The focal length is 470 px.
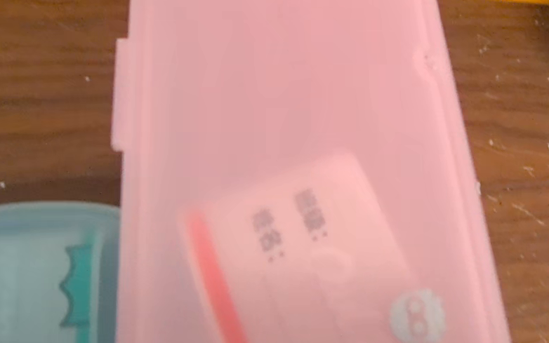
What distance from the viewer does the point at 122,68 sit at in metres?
0.112

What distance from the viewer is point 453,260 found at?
3.75 inches

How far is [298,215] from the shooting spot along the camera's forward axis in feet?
0.330

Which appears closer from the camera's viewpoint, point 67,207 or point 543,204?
point 67,207

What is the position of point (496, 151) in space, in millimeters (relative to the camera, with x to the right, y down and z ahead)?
(99, -8, 196)

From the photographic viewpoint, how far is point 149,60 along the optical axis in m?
0.112

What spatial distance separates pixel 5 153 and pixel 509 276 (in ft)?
0.643

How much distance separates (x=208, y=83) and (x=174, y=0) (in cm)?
2.3

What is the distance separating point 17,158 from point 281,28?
119 mm

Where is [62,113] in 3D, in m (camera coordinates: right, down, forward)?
(-0.076, -0.021, 0.190)

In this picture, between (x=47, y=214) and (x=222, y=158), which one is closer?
(x=222, y=158)

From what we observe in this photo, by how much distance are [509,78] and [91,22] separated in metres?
0.180

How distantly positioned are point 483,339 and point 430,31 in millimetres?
68

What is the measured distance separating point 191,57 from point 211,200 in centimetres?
3.2

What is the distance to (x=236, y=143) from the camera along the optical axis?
10.6 cm

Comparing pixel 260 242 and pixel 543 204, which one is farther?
pixel 543 204

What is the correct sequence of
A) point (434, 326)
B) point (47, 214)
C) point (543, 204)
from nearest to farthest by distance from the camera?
point (434, 326) < point (47, 214) < point (543, 204)

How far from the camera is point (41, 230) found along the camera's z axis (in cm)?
16.3

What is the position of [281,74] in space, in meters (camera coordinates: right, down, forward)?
(0.002, -0.021, 0.110)

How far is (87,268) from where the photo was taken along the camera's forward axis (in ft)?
0.529

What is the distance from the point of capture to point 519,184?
194 millimetres

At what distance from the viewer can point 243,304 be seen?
3.77 inches

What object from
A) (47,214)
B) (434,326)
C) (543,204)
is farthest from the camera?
(543,204)
